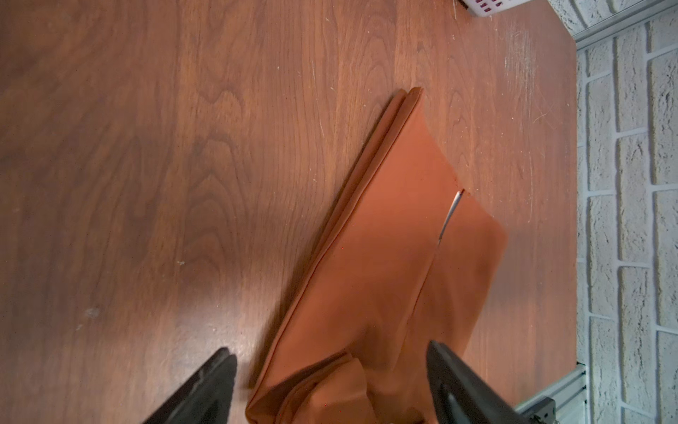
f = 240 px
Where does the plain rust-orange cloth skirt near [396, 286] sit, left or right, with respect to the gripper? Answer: Right
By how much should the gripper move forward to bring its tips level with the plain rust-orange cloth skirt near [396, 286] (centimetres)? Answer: 11.6 centimeters
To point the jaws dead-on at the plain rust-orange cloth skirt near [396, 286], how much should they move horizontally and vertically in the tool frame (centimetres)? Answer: 6.1 centimeters to the right and 7.3 centimeters down
